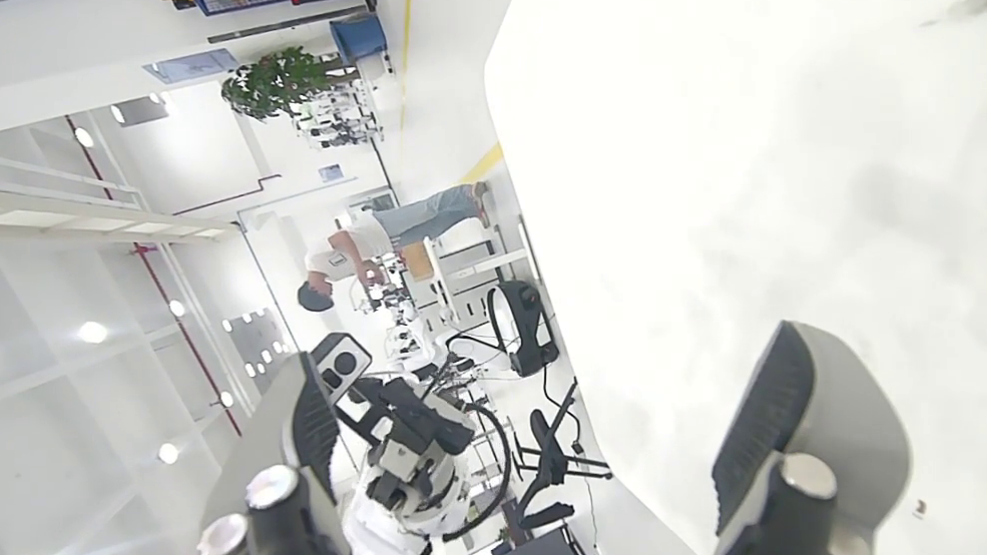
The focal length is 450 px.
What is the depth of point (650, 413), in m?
0.455
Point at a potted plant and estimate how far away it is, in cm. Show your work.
Position in the image: (270, 87)
Endpoints: (231, 107), (325, 64)
Apparent span = sqrt((325 - 231)**2 + (107 - 64)**2) = 103 px
Real span ~ 114.2 cm
Distance from the camera = focal length * real span / apparent span = 450 * 114.2 / 103 = 498.9 cm
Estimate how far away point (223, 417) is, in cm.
578.4
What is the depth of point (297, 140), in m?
5.781
